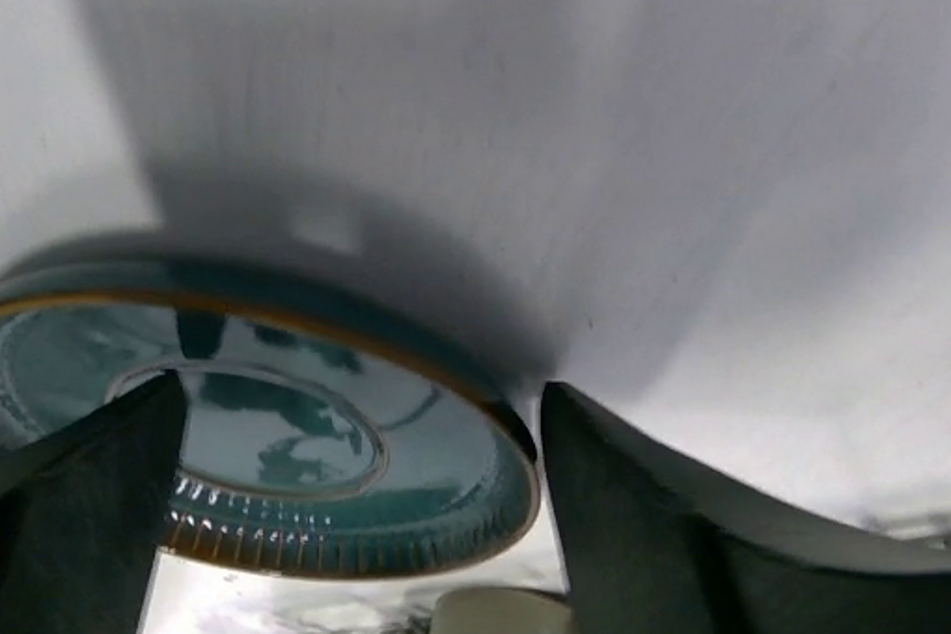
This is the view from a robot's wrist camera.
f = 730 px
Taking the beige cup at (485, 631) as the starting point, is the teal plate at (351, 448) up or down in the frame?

up

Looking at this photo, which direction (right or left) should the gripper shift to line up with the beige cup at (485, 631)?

right

